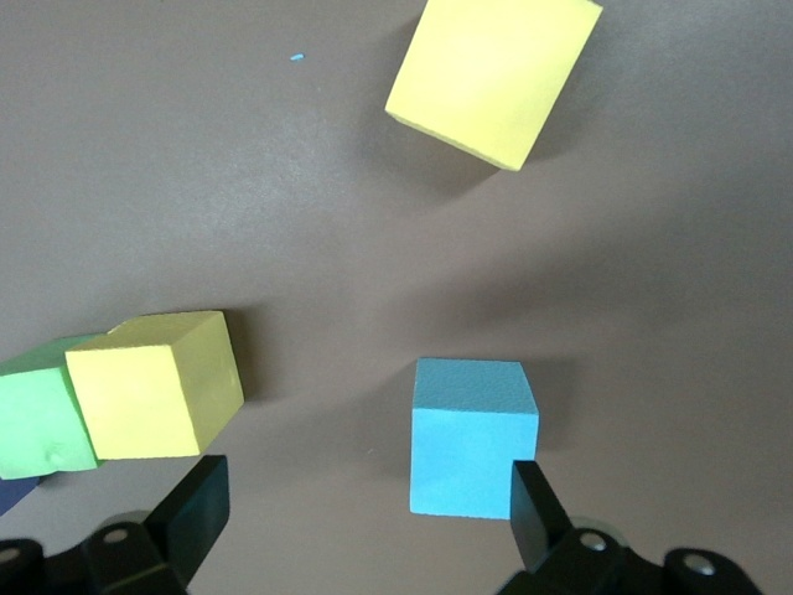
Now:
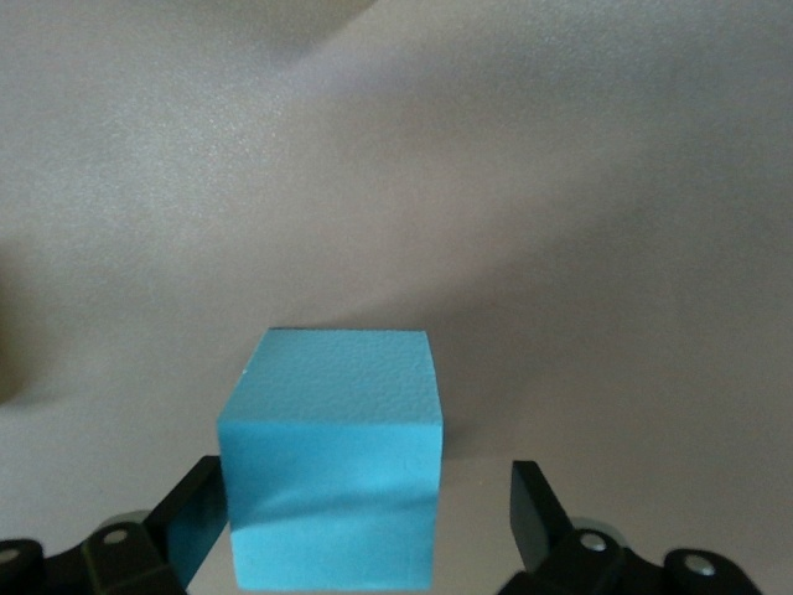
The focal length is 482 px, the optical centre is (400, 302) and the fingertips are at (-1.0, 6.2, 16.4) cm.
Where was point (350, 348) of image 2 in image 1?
[474, 371]
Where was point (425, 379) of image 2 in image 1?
[524, 391]
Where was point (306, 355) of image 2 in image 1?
[449, 374]
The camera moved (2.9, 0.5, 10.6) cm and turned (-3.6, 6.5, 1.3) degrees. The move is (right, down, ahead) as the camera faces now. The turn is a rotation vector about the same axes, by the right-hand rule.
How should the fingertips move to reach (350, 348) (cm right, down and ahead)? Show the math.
Match in image 1: (474, 371)
Lens distortion: small
Without the rotation = (474, 371) rotated by (3.6, -6.5, -1.3) degrees = (420, 339)
Shift in x = 420 − 350 = 70 px
Pixels from centre = 420 − 400 = 20 px
Depth = (focal length × move right − pixels from centre × move ahead) ÷ shift = (482 × 2.9 − 20 × 10.6) ÷ 70 = (1397.8 − 212) ÷ 70 = 1185.8 ÷ 70 = 16.9 cm
Right of the camera = (x − centre x) × depth ÷ focal length = (350 − 400) × 16.9 ÷ 482 = -1.8 cm
Down from the camera = (y − centre y) × depth ÷ focal length = (348 − 302) × 16.9 ÷ 482 = 1.6 cm
Offset = (right, down, depth) − fingertips = (-1.8, 1.6, 16.9) − (-1.0, 6.2, 16.4) = (-0.8, -4.6, 0.5) cm
Between the fingers? no
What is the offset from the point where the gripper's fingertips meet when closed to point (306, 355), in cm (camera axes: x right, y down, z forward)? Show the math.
Match in image 1: (449, 374)
Lens distortion: small
Without the rotation = (449, 374) rotated by (3.6, -6.5, -1.3) degrees = (395, 342)
Shift in x = 395 − 306 = 89 px
Pixels from centre = 395 − 400 = -5 px
Depth = (focal length × move right − pixels from centre × move ahead) ÷ shift = (482 × 2.9 − (-5) × 10.6) ÷ 89 = (1397.8 − (-53)) ÷ 89 = 1450.8 ÷ 89 = 16.3 cm
Right of the camera = (x − centre x) × depth ÷ focal length = (306 − 400) × 16.3 ÷ 482 = -3.2 cm
Down from the camera = (y − centre y) × depth ÷ focal length = (355 − 302) × 16.3 ÷ 482 = 1.8 cm
Offset = (right, down, depth) − fingertips = (-3.2, 1.8, 16.3) − (-1.0, 6.2, 16.4) = (-2.2, -4.4, -0.1) cm
Between the fingers? no
